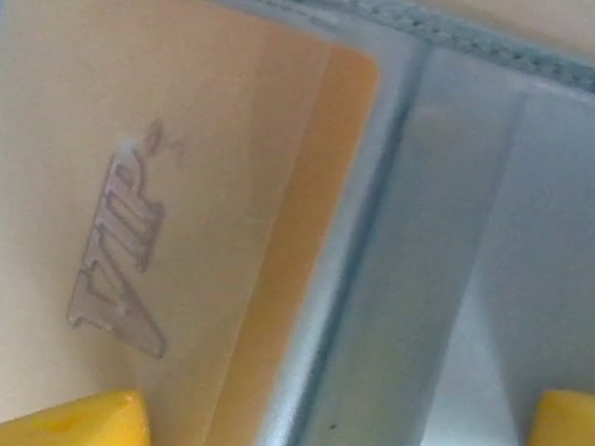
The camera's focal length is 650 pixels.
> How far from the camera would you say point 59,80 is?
Roughly 94 millimetres from the viewpoint.
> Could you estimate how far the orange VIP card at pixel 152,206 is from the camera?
About 93 millimetres from the camera.
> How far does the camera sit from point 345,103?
Estimated at 86 millimetres.
